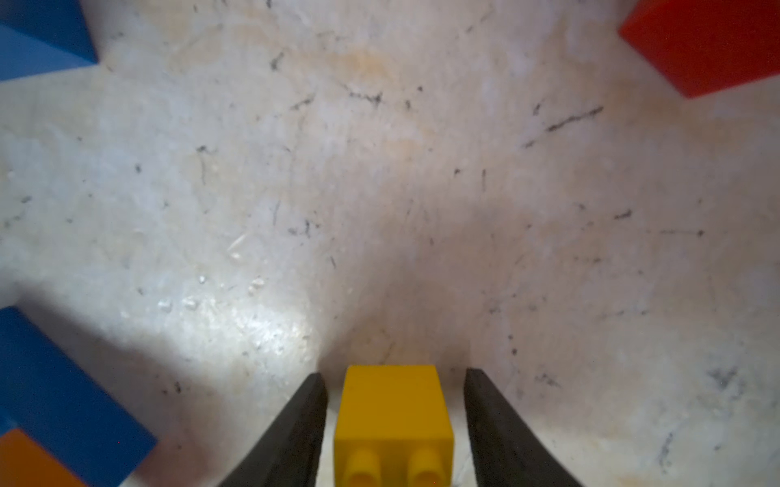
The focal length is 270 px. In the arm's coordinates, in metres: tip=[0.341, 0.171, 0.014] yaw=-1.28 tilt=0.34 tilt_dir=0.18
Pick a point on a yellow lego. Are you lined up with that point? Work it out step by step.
Yellow lego: pixel (394, 442)
Where the gripper would land: (394, 394)
Gap right in the image ≈ -0.001 m
Gap up in the image ≈ 0.007 m (measured parallel to the ground, though from here the point appears below the landing spot)
Image right, in the arm's axes = (cos(yaw), sin(yaw)) = (cos(-1.28), sin(-1.28)) = (0.287, -0.958)
Image up, in the arm's axes = (-sin(yaw), cos(yaw)) = (0.958, 0.287)
Move = gap right × image right + gap up × image up = -0.001 × (0.287, -0.958) + 0.007 × (0.958, 0.287) = (0.006, 0.003) m
Target = tip + move = (0.341, 0.171) + (0.006, 0.003) = (0.347, 0.174) m
Distance to move = √(0.006² + 0.003²) = 0.007 m
Lined up (within 0.02 m)? 0.007 < 0.02, so yes
